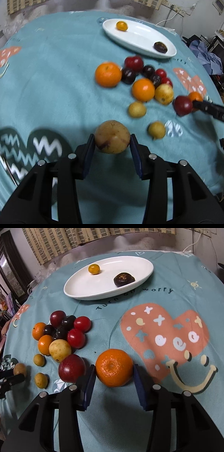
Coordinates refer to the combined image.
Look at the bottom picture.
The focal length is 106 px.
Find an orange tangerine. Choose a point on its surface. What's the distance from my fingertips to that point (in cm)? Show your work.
Where the fingertips would meet: at (116, 369), depth ≈ 12.9 cm
Orange tangerine: at (114, 367), depth ≈ 10.7 cm
Forward = object depth − fingertip depth = 10.7 − 12.9 = -2.2 cm
Right of the fingertips ≈ -0.2 cm
Down from the fingertips ≈ -0.8 cm
Straight-line distance = √(forward² + right² + down²) = √((-2.2)² + (-0.2)² + (-0.8)²) = 2.3 cm
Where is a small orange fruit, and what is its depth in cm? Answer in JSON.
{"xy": [93, 269], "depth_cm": 28.1}
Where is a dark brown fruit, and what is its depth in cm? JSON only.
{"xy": [124, 279], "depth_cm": 20.2}
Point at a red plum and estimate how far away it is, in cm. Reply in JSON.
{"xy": [72, 367], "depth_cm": 12.0}
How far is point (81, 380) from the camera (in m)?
0.088
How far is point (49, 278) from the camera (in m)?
0.468
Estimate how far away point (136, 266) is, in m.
0.265
